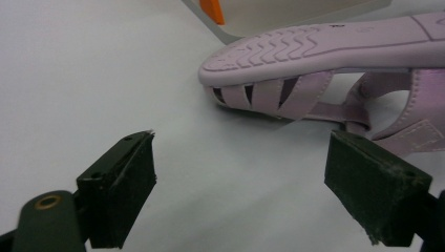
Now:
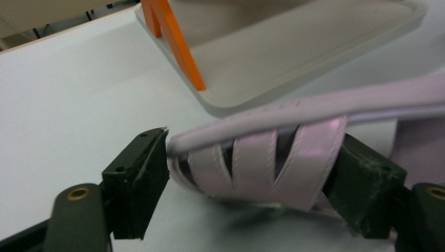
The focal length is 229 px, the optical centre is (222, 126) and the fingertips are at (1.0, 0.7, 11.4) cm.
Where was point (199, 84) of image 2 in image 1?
[220, 19]
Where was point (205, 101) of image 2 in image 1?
[224, 32]
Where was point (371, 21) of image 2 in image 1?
out of view
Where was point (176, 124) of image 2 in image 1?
[195, 52]
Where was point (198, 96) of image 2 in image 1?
[217, 29]
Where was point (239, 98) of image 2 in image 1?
[252, 32]
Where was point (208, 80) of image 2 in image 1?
[227, 17]
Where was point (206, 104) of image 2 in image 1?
[224, 35]
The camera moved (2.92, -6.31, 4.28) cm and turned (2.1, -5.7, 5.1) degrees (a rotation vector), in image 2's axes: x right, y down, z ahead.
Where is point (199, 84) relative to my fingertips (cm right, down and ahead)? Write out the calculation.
In image 1: (220, 19)
Lens distortion: small
With the camera's turn undone = (220, 19) rotated by (-2.1, 5.7, -5.1) degrees = (234, 28)
Disparity in y = 28 - 84 = -56 px
Pixels from centre = 28 - 126 = -98 px
Depth = (focal length * move down - pixels from centre * move ahead) / disparity = (229 * (-6.31) - (-98) * 4.28) / (-56) = (-1444.99 - (-419.44)) / (-56) = -1025.55 / (-56) = 18.3 cm
Right of the camera = (x - centre x) * depth / focal length = (199 - 222) * 18.3 / 229 = -1.8 cm
Down from the camera = (y - centre y) * depth / focal length = (84 - 126) * 18.3 / 229 = -3.4 cm
From the fingertips = (right, down, depth) - fingertips = (-1.8, -3.4, 18.3) - (1.0, 0.7, 11.4) = (-2.8, -4.1, 6.9) cm
Is that point where the fingertips would close? no
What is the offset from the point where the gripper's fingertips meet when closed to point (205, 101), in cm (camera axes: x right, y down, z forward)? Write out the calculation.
In image 1: (224, 32)
Lens distortion: small
With the camera's turn undone = (224, 32) rotated by (-2.1, 5.7, -5.1) degrees = (239, 40)
Disparity in y = 40 - 101 = -61 px
Pixels from centre = 40 - 126 = -86 px
Depth = (focal length * move down - pixels from centre * move ahead) / disparity = (229 * (-6.31) - (-86) * 4.28) / (-61) = (-1444.99 - (-368.08)) / (-61) = -1076.91 / (-61) = 17.7 cm
Right of the camera = (x - centre x) * depth / focal length = (205 - 222) * 17.7 / 229 = -1.3 cm
Down from the camera = (y - centre y) * depth / focal length = (101 - 126) * 17.7 / 229 = -1.9 cm
From the fingertips = (right, down, depth) - fingertips = (-1.3, -1.9, 17.7) - (1.0, 0.7, 11.4) = (-2.3, -2.6, 6.3) cm
Is that point where the fingertips would close? no
